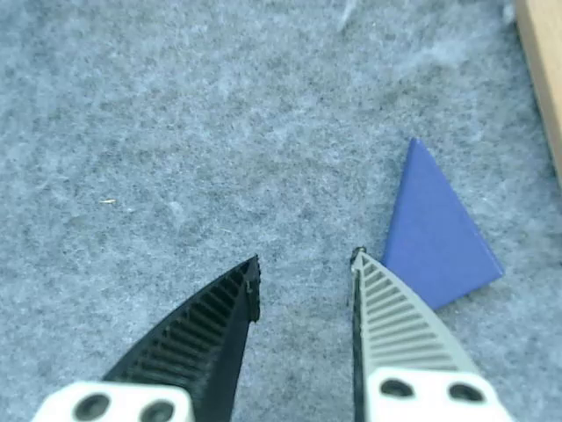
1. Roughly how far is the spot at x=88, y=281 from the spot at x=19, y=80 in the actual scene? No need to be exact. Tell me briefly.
Estimated: 74 millimetres.
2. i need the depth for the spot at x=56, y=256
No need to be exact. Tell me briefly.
Maybe 148 millimetres.
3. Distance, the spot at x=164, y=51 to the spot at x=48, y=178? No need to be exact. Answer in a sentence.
My estimate is 62 millimetres.
